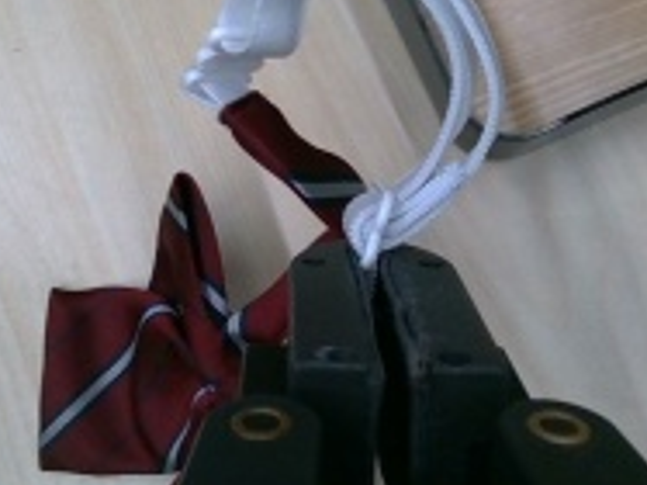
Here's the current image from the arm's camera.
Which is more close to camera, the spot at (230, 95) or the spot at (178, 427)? The spot at (230, 95).
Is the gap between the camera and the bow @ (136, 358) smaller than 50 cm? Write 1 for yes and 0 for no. 1
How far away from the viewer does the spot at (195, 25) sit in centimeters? ~26.6 cm.
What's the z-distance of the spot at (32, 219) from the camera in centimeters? ~25.8 cm.
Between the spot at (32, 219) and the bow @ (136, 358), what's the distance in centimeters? ~6.4 cm.
